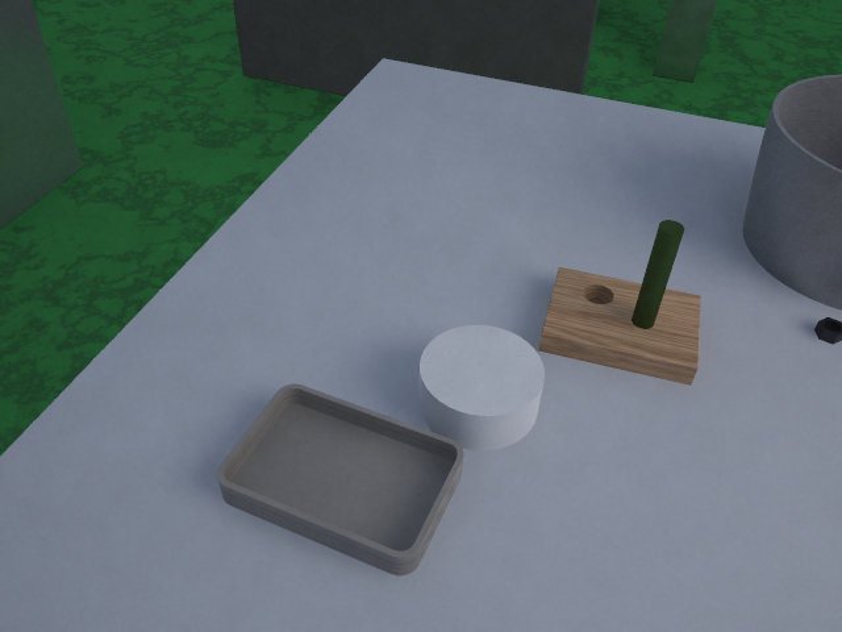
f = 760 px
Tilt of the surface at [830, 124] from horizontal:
85°
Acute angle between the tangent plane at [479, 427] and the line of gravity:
0°
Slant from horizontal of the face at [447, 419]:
90°
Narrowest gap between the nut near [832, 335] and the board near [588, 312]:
2.5 inches
